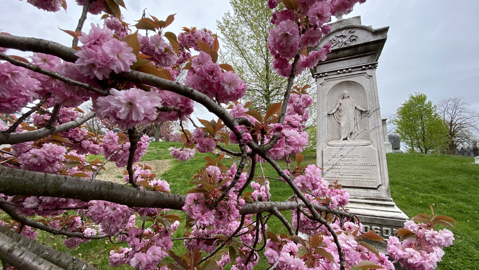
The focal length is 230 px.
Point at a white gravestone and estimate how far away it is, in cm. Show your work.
Location: (354, 124)
Endpoints: (341, 20), (370, 229)
Span in pixels = √((370 - 341)² + (229 - 20)²) = 211 px
Actual span ≈ 275.4 cm
Depth = focal length · actual span / span in pixels = 230 · 275.4 / 211 = 300.2 cm
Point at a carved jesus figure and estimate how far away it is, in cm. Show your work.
Location: (347, 116)
Endpoints: (345, 90), (349, 141)
Span in pixels = √((349 - 345)² + (141 - 90)²) = 51 px
Actual span ≈ 67.7 cm
Depth = focal length · actual span / span in pixels = 230 · 67.7 / 51 = 305.3 cm
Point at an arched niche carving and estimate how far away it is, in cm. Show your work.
Location: (362, 116)
Endpoints: (346, 80), (349, 144)
Span in pixels = √((349 - 346)² + (144 - 80)²) = 64 px
Actual span ≈ 87.2 cm
Depth = focal length · actual span / span in pixels = 230 · 87.2 / 64 = 313.4 cm
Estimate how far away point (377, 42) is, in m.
2.864
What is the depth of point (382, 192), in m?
2.676
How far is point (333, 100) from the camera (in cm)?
317.9
